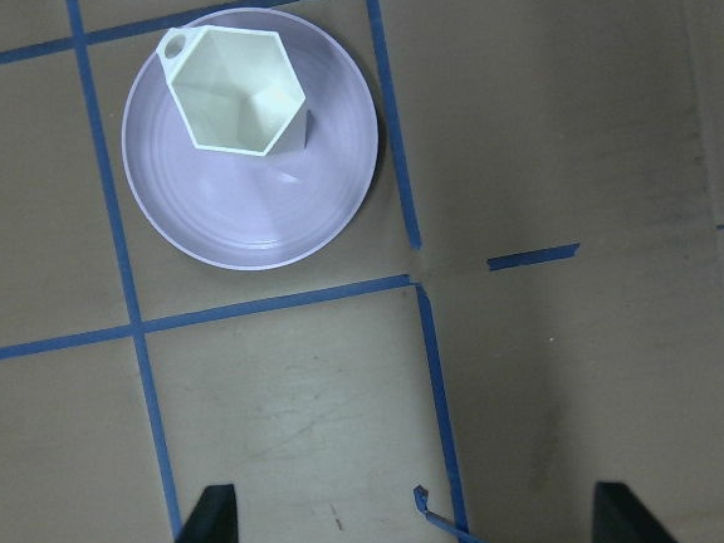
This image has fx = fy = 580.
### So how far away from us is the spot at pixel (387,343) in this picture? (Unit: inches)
19 inches

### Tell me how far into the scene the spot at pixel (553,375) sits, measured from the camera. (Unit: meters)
0.47 meters

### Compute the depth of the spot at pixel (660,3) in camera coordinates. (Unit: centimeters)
45 centimeters

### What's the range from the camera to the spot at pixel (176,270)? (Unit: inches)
19 inches

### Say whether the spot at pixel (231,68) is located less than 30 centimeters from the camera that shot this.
nope

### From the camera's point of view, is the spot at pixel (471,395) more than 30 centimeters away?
yep

